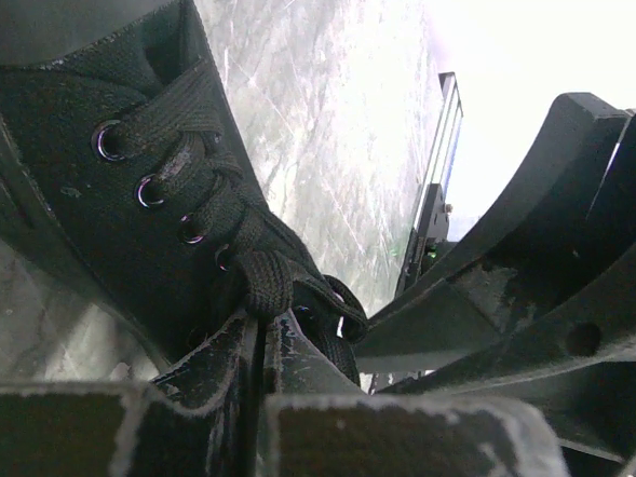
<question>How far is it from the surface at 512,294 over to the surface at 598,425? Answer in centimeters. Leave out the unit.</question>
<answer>4.5</answer>
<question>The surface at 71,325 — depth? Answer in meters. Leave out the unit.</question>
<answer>0.140</answer>
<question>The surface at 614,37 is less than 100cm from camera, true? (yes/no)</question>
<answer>yes</answer>
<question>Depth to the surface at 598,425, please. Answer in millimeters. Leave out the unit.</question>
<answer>138</answer>
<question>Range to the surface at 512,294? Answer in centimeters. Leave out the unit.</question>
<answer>16.2</answer>
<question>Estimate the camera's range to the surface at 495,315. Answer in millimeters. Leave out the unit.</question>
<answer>165</answer>
